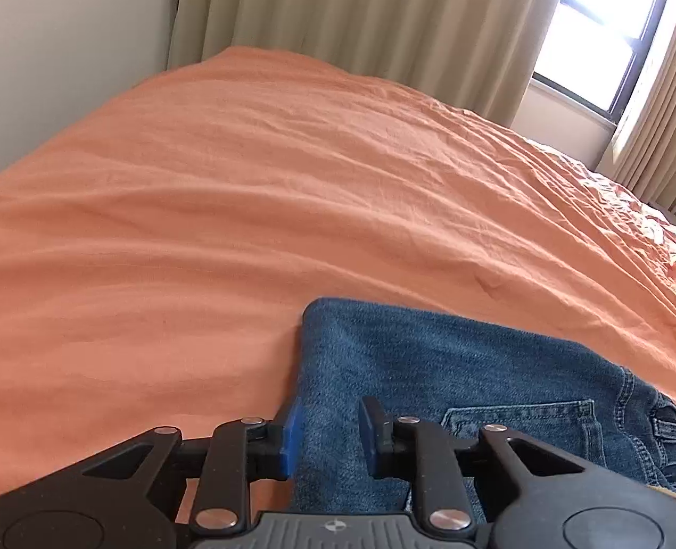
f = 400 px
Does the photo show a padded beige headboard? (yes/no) no
What distance is point 443,227 from the camera at in centimeters? A rough figure will do. Leave out the unit. 40
which one is more distant the orange bed sheet near 227,220 or point 438,458 orange bed sheet near 227,220
